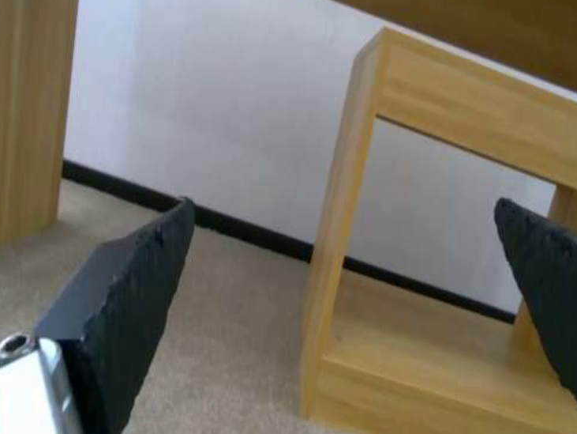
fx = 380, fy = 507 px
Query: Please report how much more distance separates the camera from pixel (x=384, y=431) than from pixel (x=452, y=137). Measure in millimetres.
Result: 127 mm
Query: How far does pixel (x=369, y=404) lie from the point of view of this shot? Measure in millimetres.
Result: 659 mm
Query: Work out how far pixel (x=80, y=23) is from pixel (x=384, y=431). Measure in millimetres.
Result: 1239 mm
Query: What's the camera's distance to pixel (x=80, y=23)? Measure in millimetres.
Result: 1237 mm
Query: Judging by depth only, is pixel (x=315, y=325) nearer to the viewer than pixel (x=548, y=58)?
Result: Yes
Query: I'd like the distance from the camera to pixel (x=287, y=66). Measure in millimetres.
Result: 1209 mm
